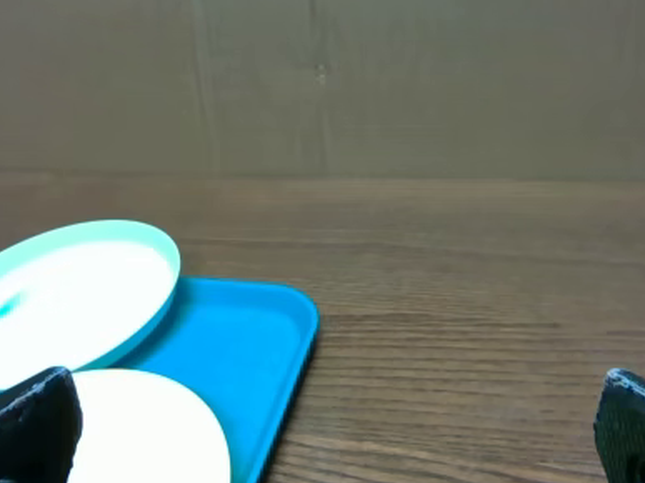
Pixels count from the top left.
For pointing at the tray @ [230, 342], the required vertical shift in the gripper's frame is down.
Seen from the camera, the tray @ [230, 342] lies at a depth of 389 millimetres.
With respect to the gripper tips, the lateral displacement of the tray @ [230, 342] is 77 millimetres to the left.
